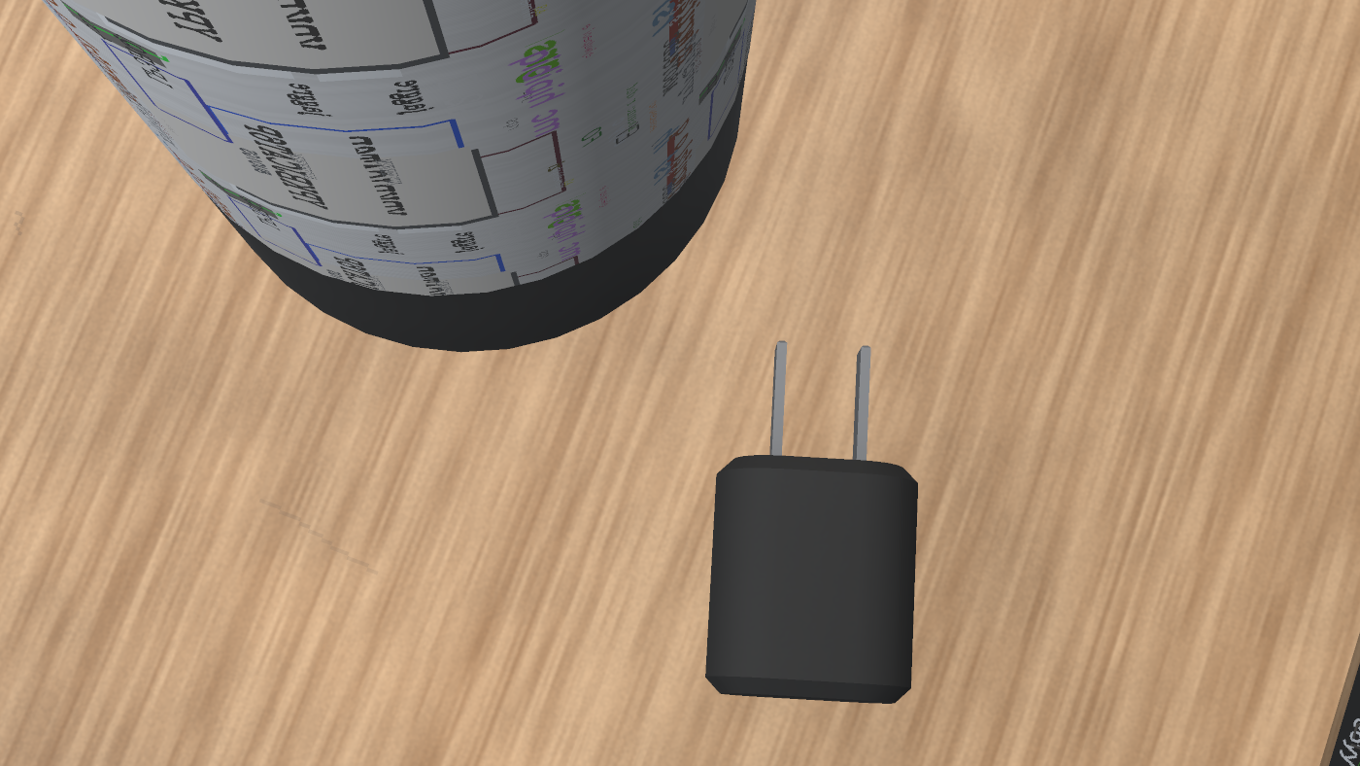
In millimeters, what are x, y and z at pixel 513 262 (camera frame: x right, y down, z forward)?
(-22, -16, 251)

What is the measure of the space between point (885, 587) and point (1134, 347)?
62mm

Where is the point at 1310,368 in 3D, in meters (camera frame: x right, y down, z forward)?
(0.100, -0.002, 0.304)

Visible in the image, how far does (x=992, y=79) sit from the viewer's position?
0.31 m

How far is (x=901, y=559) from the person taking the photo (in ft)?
0.91

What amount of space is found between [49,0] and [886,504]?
5.53 inches

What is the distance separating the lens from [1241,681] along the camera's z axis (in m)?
0.29

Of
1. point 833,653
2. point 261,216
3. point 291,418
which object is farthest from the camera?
point 291,418

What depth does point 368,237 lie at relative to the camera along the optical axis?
0.768 ft

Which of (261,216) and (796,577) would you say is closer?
(261,216)

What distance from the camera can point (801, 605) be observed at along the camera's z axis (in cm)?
27.3

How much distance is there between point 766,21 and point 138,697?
146 millimetres

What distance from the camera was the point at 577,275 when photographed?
0.27 metres

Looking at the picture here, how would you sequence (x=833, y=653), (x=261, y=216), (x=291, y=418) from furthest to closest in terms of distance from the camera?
(x=291, y=418), (x=833, y=653), (x=261, y=216)

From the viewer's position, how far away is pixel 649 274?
11.74 inches

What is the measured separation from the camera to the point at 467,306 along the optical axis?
0.27 m

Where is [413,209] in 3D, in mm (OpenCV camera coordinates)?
(-31, -20, 220)

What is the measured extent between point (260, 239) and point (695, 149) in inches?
2.40

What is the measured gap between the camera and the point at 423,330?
11.37 inches

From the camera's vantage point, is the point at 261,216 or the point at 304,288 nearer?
the point at 261,216

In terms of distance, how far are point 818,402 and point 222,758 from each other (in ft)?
0.35

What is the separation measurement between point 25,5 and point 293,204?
0.11 m

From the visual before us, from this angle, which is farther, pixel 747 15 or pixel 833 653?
pixel 833 653
